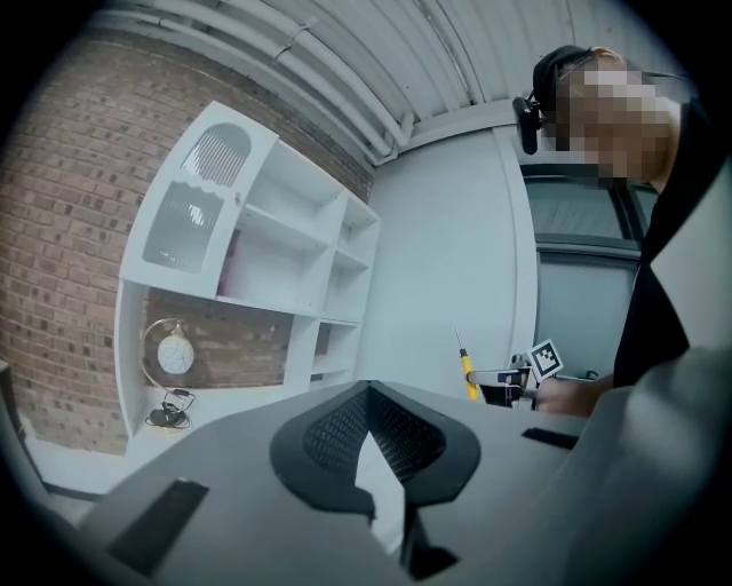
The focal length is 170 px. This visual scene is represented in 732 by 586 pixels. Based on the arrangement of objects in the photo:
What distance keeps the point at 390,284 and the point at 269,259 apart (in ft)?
2.392

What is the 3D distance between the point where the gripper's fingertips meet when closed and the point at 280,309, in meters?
0.614

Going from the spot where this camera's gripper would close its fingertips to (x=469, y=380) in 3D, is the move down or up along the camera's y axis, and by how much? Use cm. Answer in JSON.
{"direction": "down", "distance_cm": 12.7}

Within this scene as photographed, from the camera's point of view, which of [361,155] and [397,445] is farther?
[361,155]

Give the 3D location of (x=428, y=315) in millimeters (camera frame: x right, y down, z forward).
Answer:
(343, 125, 916)

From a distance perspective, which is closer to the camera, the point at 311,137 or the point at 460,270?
the point at 460,270

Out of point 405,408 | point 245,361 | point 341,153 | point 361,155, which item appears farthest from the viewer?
point 361,155

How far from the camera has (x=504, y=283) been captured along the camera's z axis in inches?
27.76

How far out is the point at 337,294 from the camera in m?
1.111

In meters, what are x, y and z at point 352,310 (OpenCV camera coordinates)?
(-0.080, 0.105, 1.001)

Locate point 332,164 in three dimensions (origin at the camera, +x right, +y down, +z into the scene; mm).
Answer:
(-258, -973, 1110)

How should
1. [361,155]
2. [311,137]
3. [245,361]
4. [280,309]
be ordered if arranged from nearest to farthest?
[280,309]
[245,361]
[311,137]
[361,155]

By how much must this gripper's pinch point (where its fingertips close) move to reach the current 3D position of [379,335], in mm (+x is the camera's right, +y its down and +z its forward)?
(73, 222, 966)

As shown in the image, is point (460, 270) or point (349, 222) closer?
point (460, 270)

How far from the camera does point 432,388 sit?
801mm

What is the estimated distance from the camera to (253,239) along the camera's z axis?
0.718 meters

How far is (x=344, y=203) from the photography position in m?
0.826

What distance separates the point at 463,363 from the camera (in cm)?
33.0

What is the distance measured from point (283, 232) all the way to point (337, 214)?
0.933 feet

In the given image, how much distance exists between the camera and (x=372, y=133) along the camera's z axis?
96.3 centimetres

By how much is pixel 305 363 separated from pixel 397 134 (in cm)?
152.0

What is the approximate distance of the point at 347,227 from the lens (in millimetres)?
1158

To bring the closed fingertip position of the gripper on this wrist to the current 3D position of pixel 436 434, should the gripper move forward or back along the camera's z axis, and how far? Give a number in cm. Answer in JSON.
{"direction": "back", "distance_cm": 5.7}

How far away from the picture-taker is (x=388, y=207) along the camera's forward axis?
4.207ft

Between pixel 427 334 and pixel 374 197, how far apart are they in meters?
1.223

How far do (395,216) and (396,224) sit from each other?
78 mm

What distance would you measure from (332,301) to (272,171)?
32.18 inches
